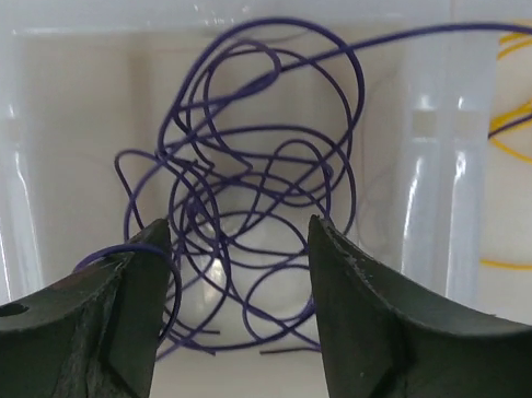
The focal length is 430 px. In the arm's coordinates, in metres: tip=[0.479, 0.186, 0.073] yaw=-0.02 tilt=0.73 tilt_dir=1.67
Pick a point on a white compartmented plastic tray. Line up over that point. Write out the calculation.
White compartmented plastic tray: at (30, 80)
Going straight down, the gripper lands at: (251, 201)
Gap right in the image ~ -0.055 m
Gap up in the image ~ 0.049 m
Image right, in the arm's axes = (cos(yaw), sin(yaw)) = (cos(-0.02), sin(-0.02)) = (1.000, -0.020)
Image up, in the arm's axes = (-sin(yaw), cos(yaw)) = (0.020, 1.000)
Move = gap right * image right + gap up * image up = -0.055 * (1.000, -0.020) + 0.049 * (0.020, 1.000) = (-0.054, 0.050) m
New position = tip + move = (0.479, 0.186) + (-0.054, 0.050) = (0.425, 0.236) m
Length of the move = sqrt((-0.054)**2 + 0.050**2) = 0.074 m
Lined up before moving (within 0.02 m)? 0.074 >= 0.02, so no
